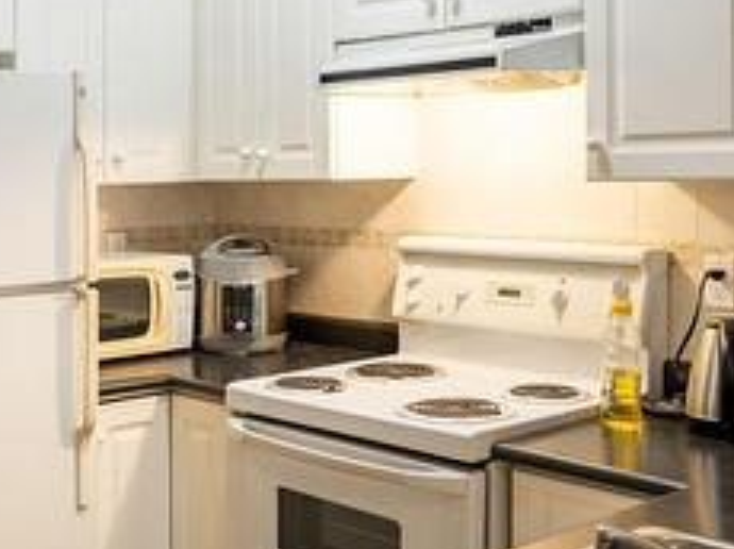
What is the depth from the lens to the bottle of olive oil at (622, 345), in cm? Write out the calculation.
Edges: (622, 278), (622, 429)
True span across the view ≈ 31.8 cm
Span in pixels = 429 - 278 = 151 px
Focal length ≈ 1200 px
Depth = focal length · true span / span in pixels = 1200 · 31.8 / 151 = 252.7 cm
